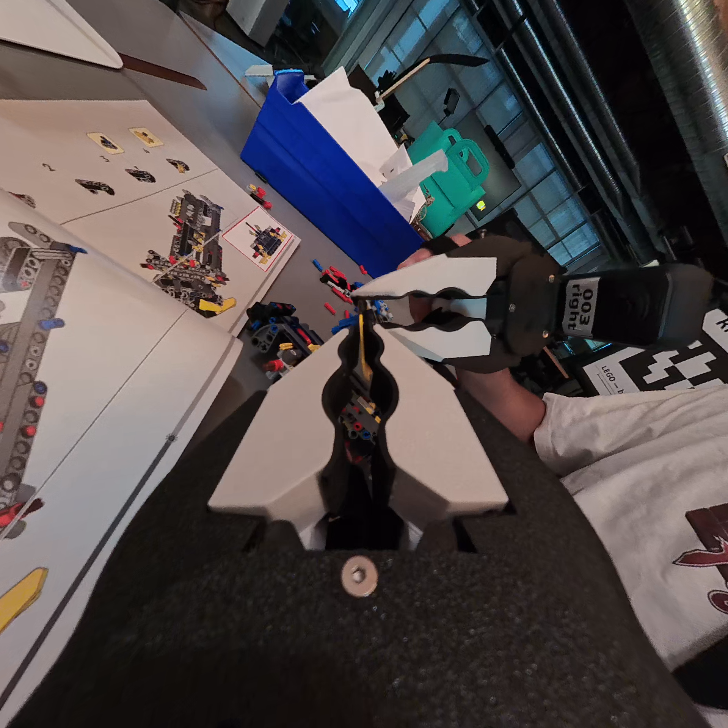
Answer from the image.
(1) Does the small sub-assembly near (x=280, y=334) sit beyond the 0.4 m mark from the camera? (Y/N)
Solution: N
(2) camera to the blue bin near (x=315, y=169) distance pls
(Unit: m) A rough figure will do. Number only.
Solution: 0.40
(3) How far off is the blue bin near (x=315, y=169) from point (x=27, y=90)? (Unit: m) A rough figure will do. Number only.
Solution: 0.26
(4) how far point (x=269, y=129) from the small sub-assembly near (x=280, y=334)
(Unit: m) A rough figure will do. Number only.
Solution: 0.31
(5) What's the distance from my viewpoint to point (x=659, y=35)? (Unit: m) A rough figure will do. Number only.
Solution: 2.38
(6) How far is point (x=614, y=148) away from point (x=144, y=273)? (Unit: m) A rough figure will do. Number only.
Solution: 6.36
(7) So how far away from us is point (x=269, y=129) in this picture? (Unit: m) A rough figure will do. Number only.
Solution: 0.37
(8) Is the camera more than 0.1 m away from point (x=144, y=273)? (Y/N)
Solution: Y
